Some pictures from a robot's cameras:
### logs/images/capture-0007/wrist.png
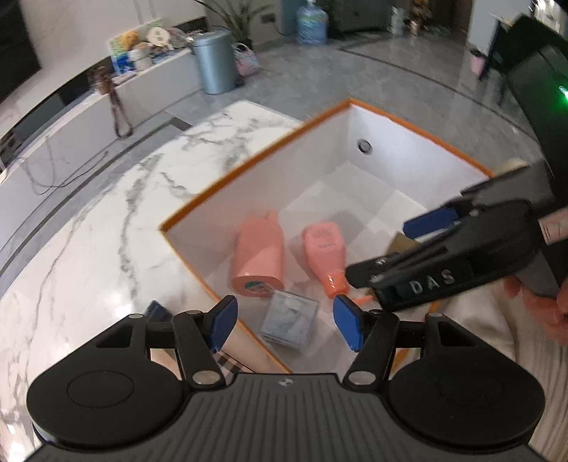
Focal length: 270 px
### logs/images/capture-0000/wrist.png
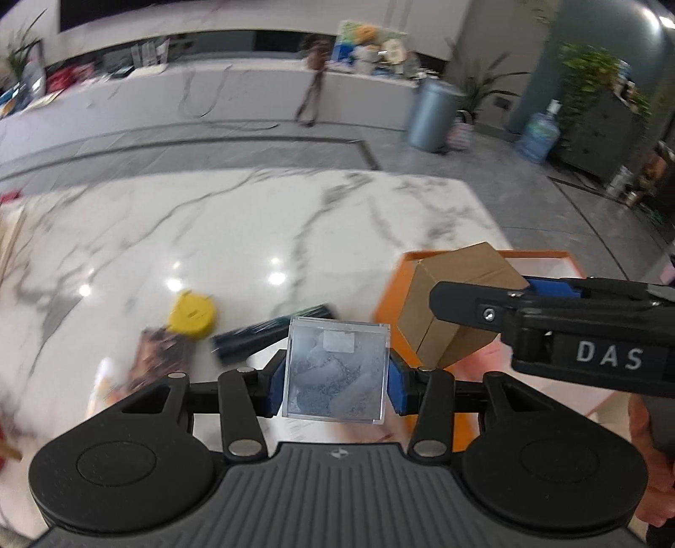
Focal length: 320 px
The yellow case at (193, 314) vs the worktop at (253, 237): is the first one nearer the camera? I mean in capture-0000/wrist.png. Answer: Yes
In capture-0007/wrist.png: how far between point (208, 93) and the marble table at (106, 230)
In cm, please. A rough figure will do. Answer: 142
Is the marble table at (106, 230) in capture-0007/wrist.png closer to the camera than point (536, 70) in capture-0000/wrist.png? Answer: Yes
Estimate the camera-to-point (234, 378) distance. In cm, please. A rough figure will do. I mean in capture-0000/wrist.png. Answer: 9
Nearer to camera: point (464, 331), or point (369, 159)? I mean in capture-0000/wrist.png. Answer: point (464, 331)
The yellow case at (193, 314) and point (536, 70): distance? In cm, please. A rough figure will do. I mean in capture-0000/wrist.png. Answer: 263
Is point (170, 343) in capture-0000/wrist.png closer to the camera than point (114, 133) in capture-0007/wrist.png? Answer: Yes
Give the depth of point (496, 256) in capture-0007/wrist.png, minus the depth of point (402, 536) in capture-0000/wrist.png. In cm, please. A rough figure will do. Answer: 4
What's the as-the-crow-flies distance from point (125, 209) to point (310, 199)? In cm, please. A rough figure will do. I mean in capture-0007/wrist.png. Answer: 30
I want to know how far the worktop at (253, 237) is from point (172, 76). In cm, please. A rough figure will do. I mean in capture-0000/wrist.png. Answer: 134
